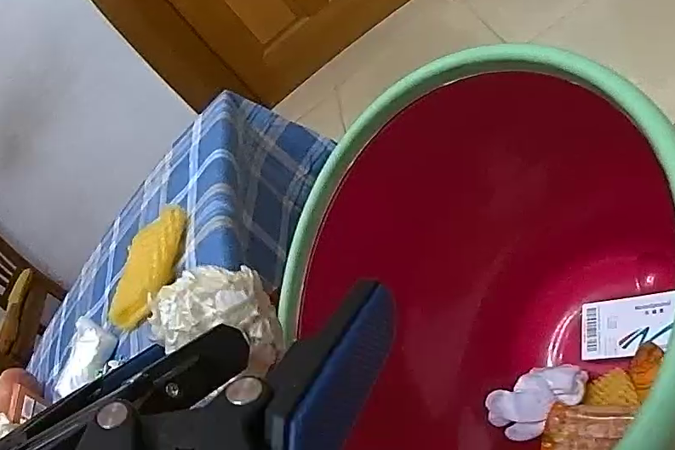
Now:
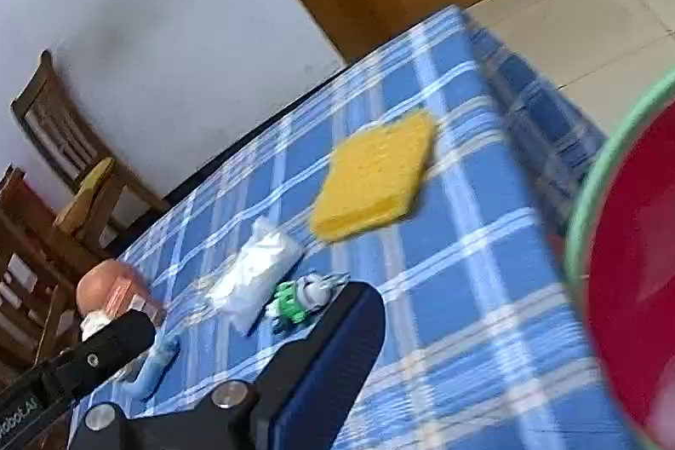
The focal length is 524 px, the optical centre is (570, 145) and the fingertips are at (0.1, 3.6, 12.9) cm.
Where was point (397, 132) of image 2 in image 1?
[156, 228]
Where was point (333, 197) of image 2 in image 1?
[123, 291]
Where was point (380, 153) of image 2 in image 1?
[144, 249]
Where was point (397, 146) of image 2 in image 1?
[153, 241]
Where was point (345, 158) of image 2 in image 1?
[132, 255]
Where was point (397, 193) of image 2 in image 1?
[148, 284]
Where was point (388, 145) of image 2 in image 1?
[149, 240]
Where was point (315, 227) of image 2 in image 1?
[114, 320]
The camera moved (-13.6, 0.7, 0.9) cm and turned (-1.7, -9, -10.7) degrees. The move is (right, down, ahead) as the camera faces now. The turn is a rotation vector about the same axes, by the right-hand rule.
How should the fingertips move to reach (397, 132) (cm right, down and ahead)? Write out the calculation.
Same point in image 1: (156, 228)
Lens distortion: too large to triangulate
Depth by eye ≈ 31.1 cm
Right of the camera ≈ -10.6 cm
Down from the camera ≈ -0.8 cm
From the fingertips = (right, down, depth) - fingertips = (-10.6, -0.8, 31.1) - (0.1, 3.6, 12.9) = (-10.7, -4.4, 18.2) cm
Would the fingertips close on that exact spot? no
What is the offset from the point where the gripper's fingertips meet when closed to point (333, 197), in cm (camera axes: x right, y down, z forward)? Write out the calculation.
Same point in image 1: (123, 291)
Lens distortion: too large to triangulate
Depth by eye ≈ 29.2 cm
Right of the camera ≈ -14.3 cm
Down from the camera ≈ 3.1 cm
From the fingertips = (right, down, depth) - fingertips = (-14.3, 3.1, 29.2) - (0.1, 3.6, 12.9) = (-14.4, -0.5, 16.3) cm
Would the fingertips close on that exact spot? no
